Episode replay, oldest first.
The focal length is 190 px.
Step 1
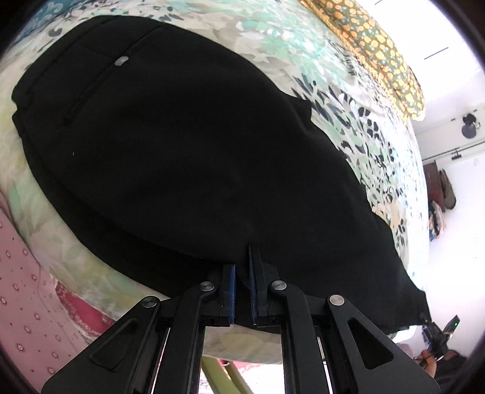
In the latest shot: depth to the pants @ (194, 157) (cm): 13.2
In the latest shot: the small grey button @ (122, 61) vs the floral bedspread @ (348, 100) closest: small grey button
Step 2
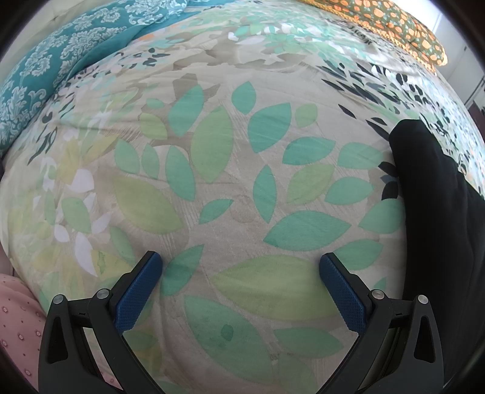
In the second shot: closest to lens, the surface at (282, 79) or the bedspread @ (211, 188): bedspread @ (211, 188)
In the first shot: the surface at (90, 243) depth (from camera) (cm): 9.6
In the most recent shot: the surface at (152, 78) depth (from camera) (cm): 17.6
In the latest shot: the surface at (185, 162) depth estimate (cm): 12.7
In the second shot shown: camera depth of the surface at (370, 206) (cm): 11.5
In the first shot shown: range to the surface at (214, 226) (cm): 13.1
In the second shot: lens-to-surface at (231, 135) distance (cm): 13.7
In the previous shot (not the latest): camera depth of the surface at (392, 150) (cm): 43.7
